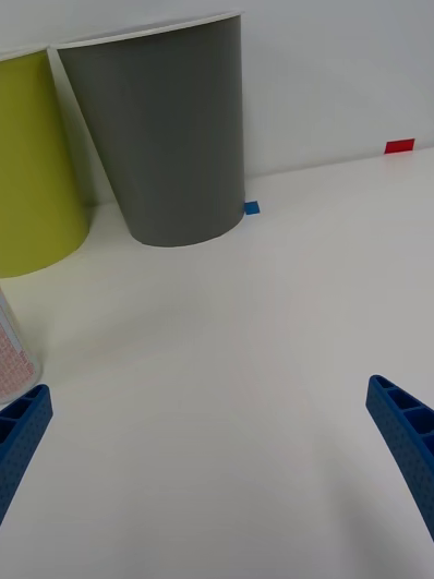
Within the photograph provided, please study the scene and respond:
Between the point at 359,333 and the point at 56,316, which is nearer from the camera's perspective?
the point at 359,333

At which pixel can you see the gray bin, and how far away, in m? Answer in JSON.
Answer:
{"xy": [163, 132], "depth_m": 0.415}

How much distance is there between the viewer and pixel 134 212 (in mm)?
496

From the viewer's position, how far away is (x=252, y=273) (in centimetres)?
44.4

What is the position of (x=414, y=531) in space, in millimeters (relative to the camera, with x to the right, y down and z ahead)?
(103, 126, 229)

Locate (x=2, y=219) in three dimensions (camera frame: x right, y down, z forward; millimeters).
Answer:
(-238, -78, 466)

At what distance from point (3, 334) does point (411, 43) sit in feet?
1.986

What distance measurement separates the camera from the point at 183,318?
1.308 ft

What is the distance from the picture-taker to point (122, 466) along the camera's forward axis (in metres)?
0.283

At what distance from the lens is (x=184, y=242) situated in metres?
0.506

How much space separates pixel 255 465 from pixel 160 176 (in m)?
0.301

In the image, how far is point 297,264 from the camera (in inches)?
17.54

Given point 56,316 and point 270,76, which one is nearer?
point 56,316

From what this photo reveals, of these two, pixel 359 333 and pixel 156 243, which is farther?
pixel 156 243

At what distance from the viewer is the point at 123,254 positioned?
516mm

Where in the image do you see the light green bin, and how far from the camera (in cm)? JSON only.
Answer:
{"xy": [5, 165], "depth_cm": 43.6}

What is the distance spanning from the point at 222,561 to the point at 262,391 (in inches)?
4.54

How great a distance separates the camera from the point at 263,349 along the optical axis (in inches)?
13.88

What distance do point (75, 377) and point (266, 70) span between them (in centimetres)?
46.0
